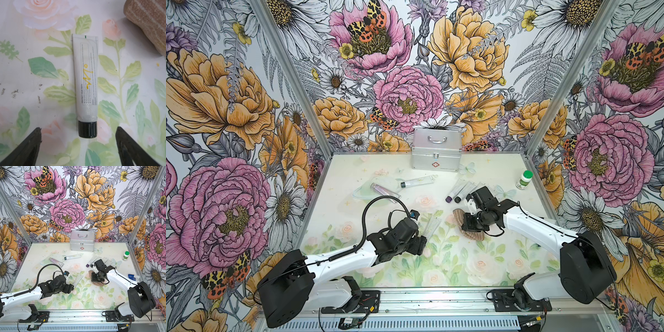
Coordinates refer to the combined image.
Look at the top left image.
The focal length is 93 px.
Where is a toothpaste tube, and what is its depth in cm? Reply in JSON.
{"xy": [86, 57], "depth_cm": 16.1}
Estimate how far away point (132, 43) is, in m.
0.19
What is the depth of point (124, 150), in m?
0.08
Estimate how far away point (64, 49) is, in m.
0.16
